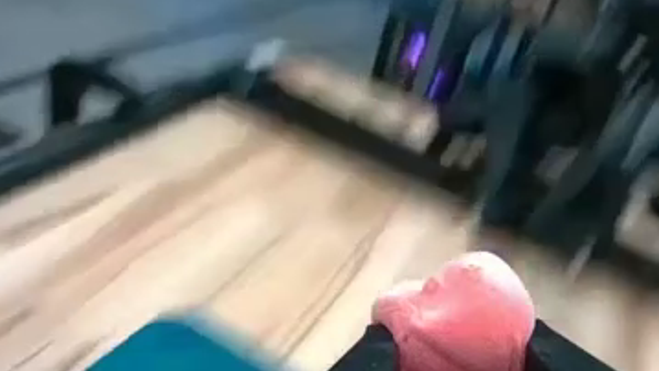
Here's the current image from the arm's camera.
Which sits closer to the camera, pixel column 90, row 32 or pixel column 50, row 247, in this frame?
pixel column 50, row 247
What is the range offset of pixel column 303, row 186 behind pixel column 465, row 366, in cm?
around 48.0 centimeters
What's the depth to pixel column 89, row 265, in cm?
around 42.3 centimeters
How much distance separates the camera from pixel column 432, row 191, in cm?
around 60.9 centimeters
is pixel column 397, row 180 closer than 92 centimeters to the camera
yep
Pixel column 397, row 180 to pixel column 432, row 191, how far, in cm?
around 3.8 centimeters
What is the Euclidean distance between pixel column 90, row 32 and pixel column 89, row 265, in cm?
around 261.4 centimeters
